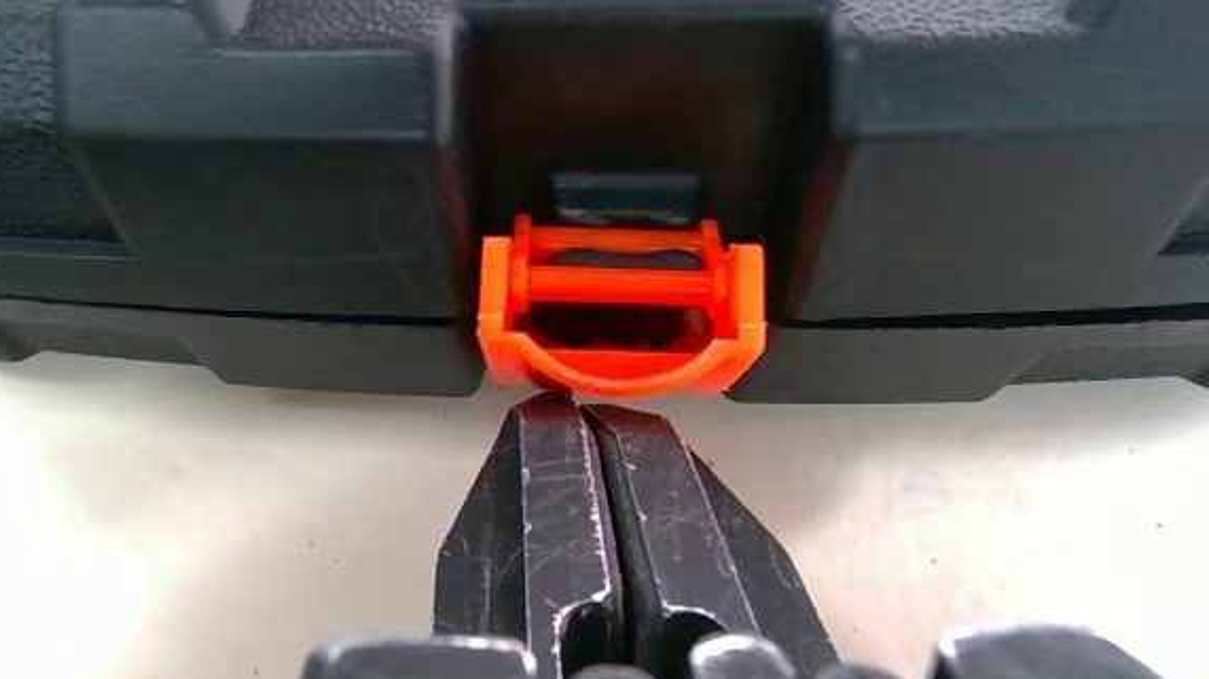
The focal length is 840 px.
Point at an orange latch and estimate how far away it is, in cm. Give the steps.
Position in the image: (562, 288)
Edge pixels: (481, 303), (763, 310)
Size in pixels = sqrt((763 - 481)**2 + (310 - 303)**2) = 282 px
Physical size ~ 2.8 cm
Distance from the camera = focal length * physical size / size in pixels = 840 * 2.8 / 282 = 8.3 cm
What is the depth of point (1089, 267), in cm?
8.1
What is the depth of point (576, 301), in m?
0.084
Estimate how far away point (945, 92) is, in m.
0.067
